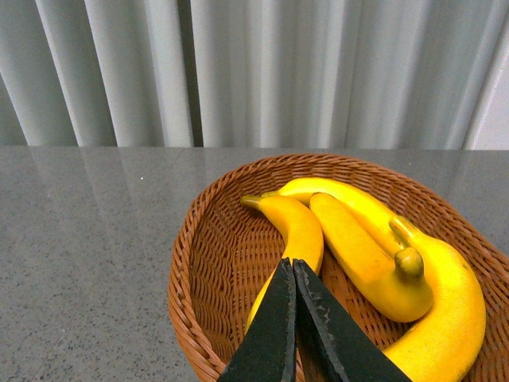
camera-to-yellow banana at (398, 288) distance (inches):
8.0
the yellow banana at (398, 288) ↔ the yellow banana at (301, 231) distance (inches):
4.3
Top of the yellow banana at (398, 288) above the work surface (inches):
4.0
